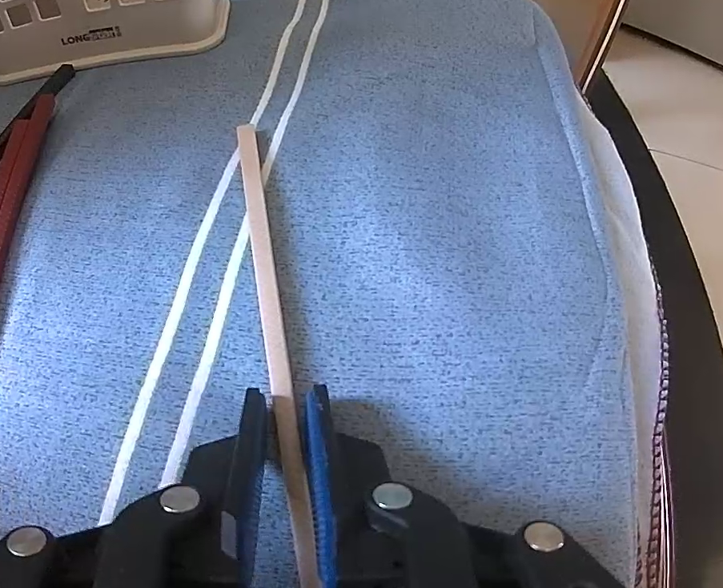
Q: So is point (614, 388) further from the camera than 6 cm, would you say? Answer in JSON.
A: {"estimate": true}
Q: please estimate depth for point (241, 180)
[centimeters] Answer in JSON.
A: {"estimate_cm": 16.9}
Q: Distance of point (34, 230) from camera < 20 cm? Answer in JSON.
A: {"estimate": true}
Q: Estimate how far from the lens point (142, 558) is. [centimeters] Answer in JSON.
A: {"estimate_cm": 6.1}
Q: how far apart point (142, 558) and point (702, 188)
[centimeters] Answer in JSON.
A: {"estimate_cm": 125.1}
